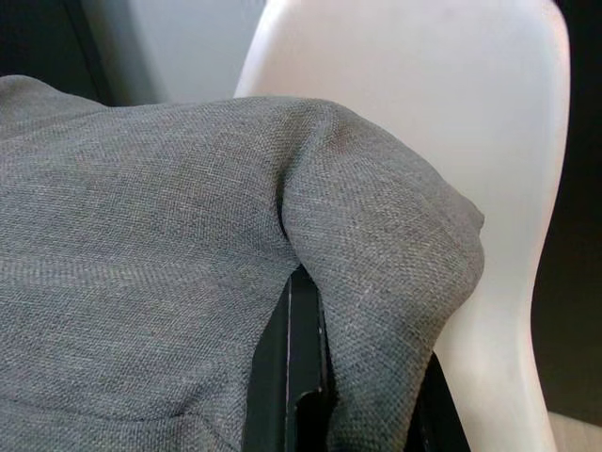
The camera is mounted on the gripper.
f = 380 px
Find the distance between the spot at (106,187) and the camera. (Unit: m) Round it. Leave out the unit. 0.11
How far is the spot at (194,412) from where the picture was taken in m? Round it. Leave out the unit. 0.08
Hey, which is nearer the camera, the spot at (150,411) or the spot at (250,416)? spot at (250,416)
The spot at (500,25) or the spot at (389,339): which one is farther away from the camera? spot at (500,25)
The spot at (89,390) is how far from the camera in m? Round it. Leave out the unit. 0.09
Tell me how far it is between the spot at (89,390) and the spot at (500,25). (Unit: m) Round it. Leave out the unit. 0.40
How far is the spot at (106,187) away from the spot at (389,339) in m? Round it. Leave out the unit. 0.09
